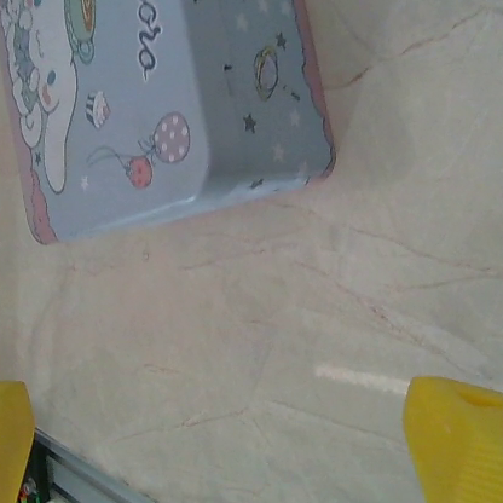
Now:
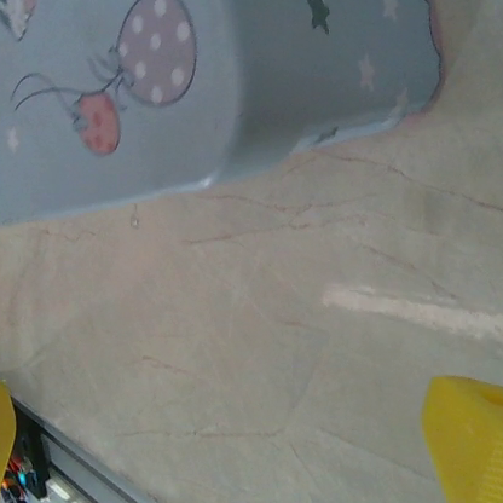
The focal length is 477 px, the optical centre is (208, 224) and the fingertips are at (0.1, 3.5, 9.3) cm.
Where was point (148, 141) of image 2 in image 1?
[166, 179]
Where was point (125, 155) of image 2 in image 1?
[153, 187]
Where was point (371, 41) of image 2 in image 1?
[282, 137]
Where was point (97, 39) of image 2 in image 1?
[143, 131]
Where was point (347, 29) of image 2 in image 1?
[266, 131]
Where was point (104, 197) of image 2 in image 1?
[139, 211]
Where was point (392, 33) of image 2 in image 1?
[296, 133]
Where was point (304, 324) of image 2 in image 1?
[261, 322]
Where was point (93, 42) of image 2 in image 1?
[141, 133]
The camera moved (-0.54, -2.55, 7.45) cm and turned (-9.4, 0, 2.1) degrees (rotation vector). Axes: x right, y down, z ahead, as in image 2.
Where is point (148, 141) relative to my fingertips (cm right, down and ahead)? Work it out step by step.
Same point in image 1: (166, 179)
Lens distortion: small
With the camera's turn undone = (166, 179) rotated by (9.4, 0, -2.1) degrees = (162, 100)
Parallax in y = 100 - 141 = -41 px
Pixels from centre = 100 - 224 = -124 px
Depth = (focal length * move down - pixels from centre * move ahead) / parallax = (477 * (-2.55) - (-124) * 7.45) / (-41) = (-1216.35 - (-923.8)) / (-41) = -292.55 / (-41) = 7.1 cm
Right of the camera = (x - centre x) * depth / focal length = (148 - 208) * 7.1 / 477 = -0.9 cm
Down from the camera = (y - centre y) * depth / focal length = (141 - 224) * 7.1 / 477 = -1.2 cm
Offset = (right, down, depth) - fingertips = (-0.9, -1.2, 7.1) - (0.1, 3.5, 9.3) = (-1.0, -4.7, -2.2) cm
Would closing now pinch that exact spot? no
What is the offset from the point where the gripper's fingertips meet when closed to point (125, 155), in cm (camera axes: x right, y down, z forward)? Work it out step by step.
Same point in image 1: (153, 187)
Lens distortion: small
With the camera's turn undone = (153, 187) rotated by (9.4, 0, -2.1) degrees = (149, 109)
Parallax in y = 109 - 155 = -46 px
Pixels from centre = 109 - 224 = -115 px
Depth = (focal length * move down - pixels from centre * move ahead) / parallax = (477 * (-2.55) - (-115) * 7.45) / (-46) = (-1216.35 - (-856.75)) / (-46) = -359.6 / (-46) = 7.8 cm
Right of the camera = (x - centre x) * depth / focal length = (125 - 208) * 7.8 / 477 = -1.4 cm
Down from the camera = (y - centre y) * depth / focal length = (155 - 224) * 7.8 / 477 = -1.1 cm
Offset = (right, down, depth) - fingertips = (-1.4, -1.1, 7.8) - (0.1, 3.5, 9.3) = (-1.5, -4.6, -1.5) cm
Would closing now pinch that exact spot? no
